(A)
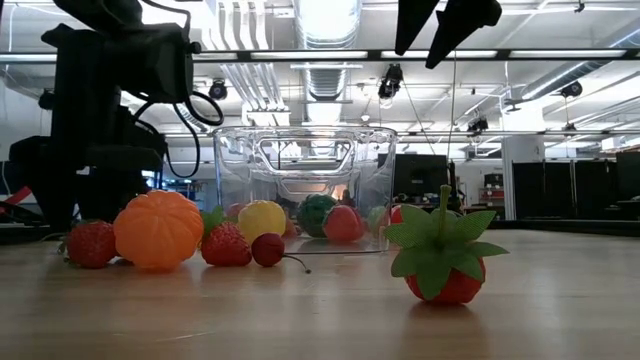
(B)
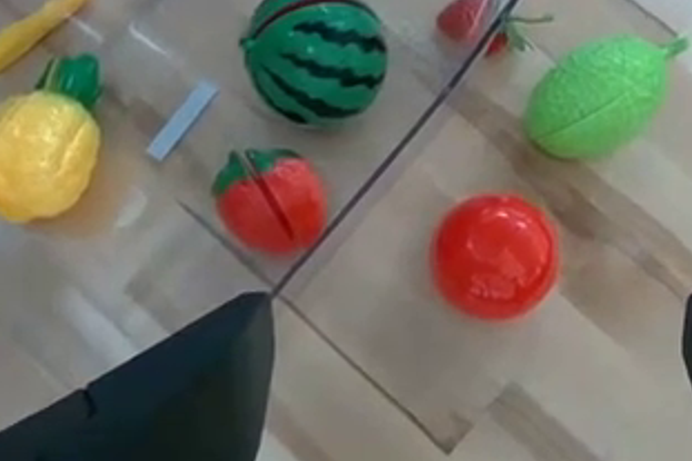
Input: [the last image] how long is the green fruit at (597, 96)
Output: 2.7 inches
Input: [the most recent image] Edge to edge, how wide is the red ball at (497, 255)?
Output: 2.1 inches
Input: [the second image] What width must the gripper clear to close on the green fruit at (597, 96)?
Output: 1.8 inches
